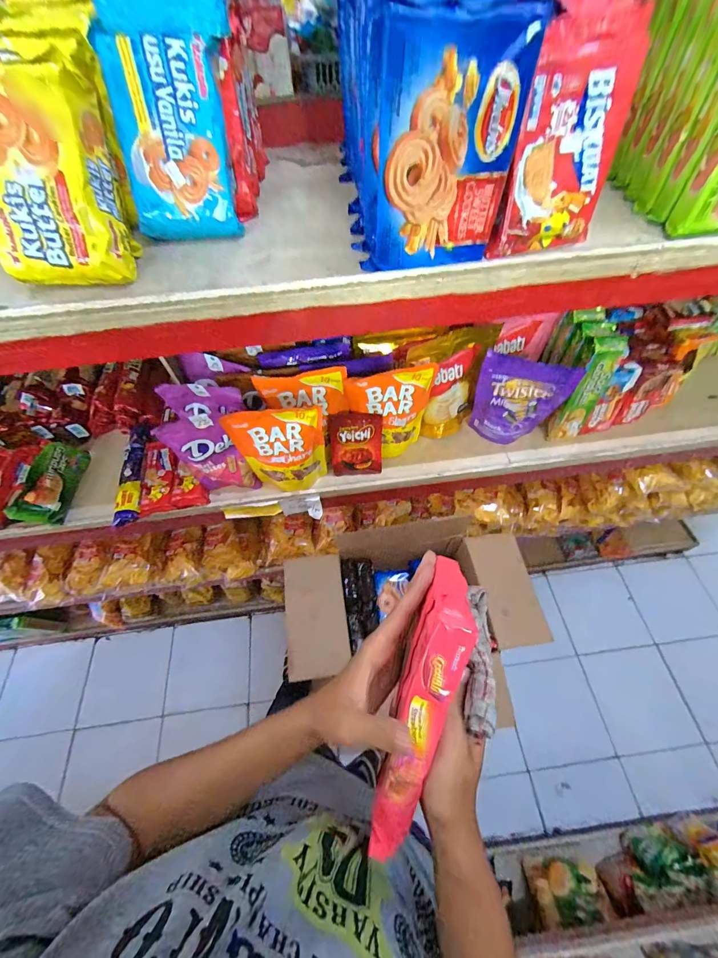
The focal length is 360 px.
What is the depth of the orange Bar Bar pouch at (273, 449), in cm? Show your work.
Edge pixels: (221, 425), (323, 425)
Actual size ~ 18.0 cm
Size in pixels = 323 - 221 = 102 px
Depth = focal length * actual size / size in pixels = 360 * 18.0 / 102 = 63.5 cm
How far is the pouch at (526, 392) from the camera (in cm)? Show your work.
Edge pixels: (481, 364), (579, 382)
Actual size ~ 18.8 cm
Size in pixels = sqrt((579 - 481)**2 + (382 - 364)**2) = 100 px
Depth = focal length * actual size / size in pixels = 360 * 18.8 / 100 = 67.7 cm
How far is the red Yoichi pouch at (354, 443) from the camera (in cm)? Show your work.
Edge pixels: (354, 411), (354, 474)
Actual size ~ 12.0 cm
Size in pixels = 474 - 411 = 63 px
Depth = focal length * actual size / size in pixels = 360 * 12.0 / 63 = 68.6 cm
